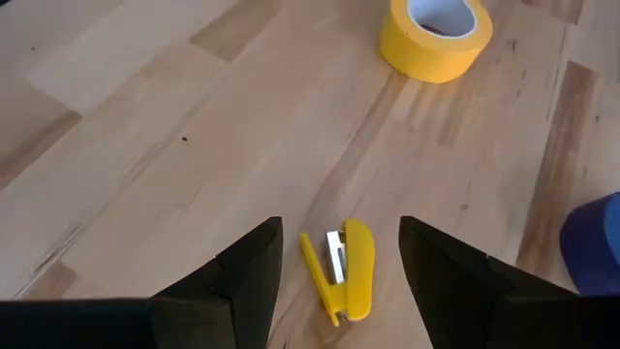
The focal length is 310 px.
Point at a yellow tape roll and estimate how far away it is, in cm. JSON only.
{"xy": [442, 38], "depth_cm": 17.3}
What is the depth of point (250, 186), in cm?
15.2
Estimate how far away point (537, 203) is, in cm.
16.5
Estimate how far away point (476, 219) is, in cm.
15.7
